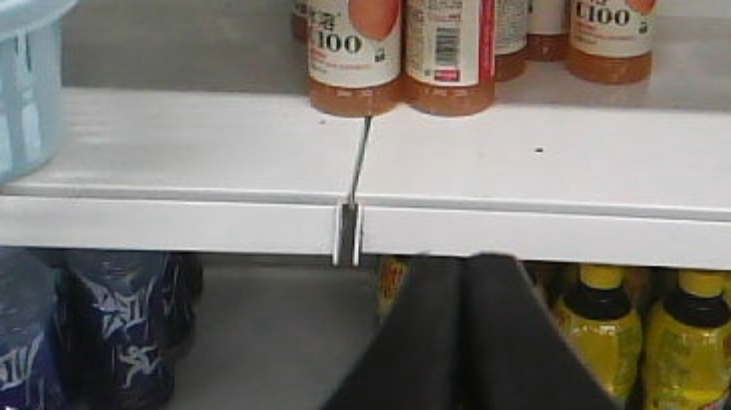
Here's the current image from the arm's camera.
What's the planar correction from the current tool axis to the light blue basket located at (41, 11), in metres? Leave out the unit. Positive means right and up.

-0.206, -0.077

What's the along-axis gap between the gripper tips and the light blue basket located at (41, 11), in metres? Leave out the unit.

0.386

